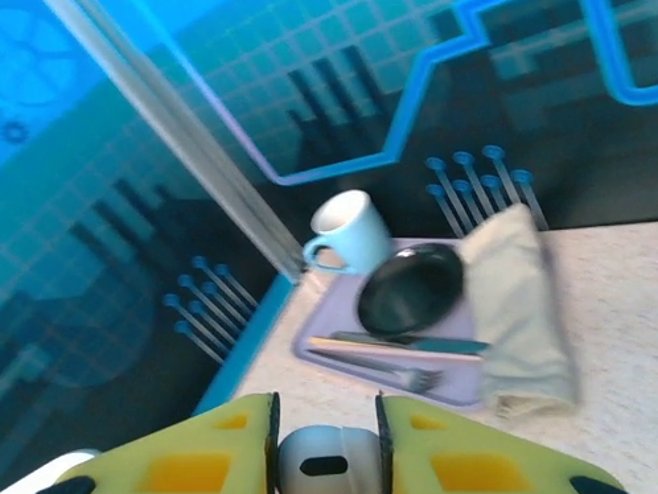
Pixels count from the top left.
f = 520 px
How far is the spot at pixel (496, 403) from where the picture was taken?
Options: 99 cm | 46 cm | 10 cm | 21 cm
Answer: 46 cm
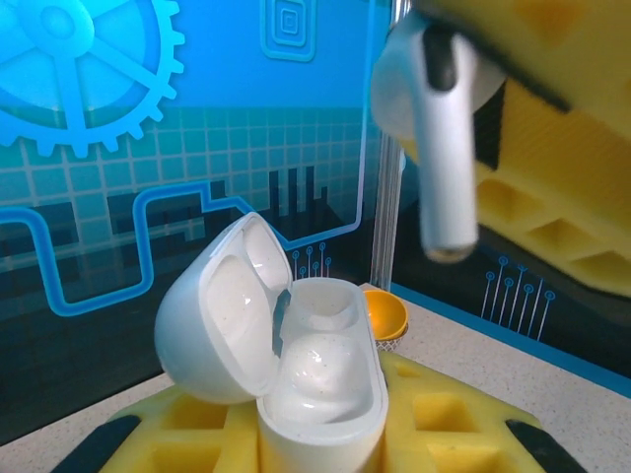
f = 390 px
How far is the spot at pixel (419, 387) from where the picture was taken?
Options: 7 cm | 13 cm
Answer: 7 cm
